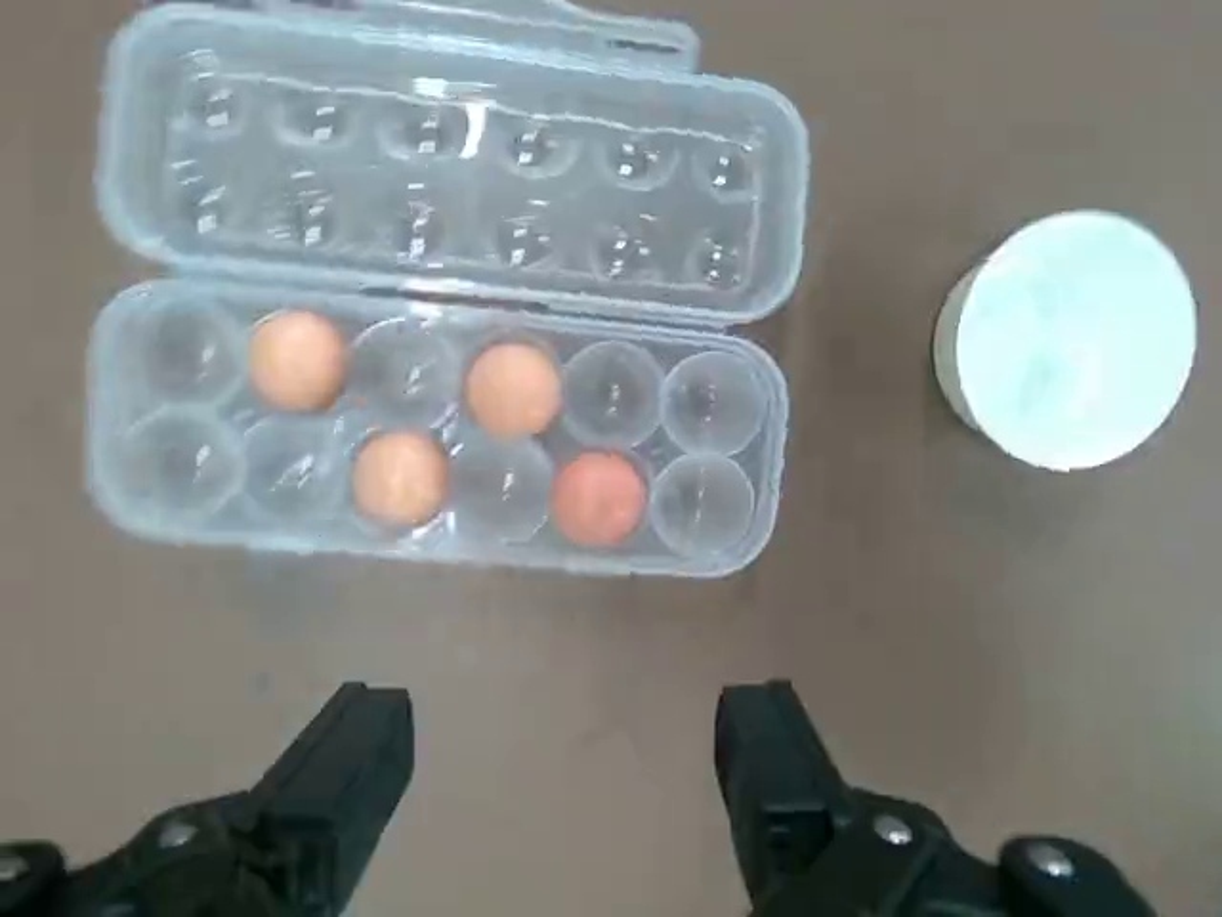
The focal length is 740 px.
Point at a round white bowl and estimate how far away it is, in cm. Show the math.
Location: (1070, 341)
Opposite edges: (980, 432), (1166, 246)
Span in pixels = √((1166 - 980)² + (432 - 246)²) = 263 px
True span ≈ 12.1 cm
Distance from the camera = focal length × true span / span in pixels = 740 × 12.1 / 263 = 34.0 cm
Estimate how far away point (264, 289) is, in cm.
31.7
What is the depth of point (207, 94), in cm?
32.3
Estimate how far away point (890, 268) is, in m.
0.37
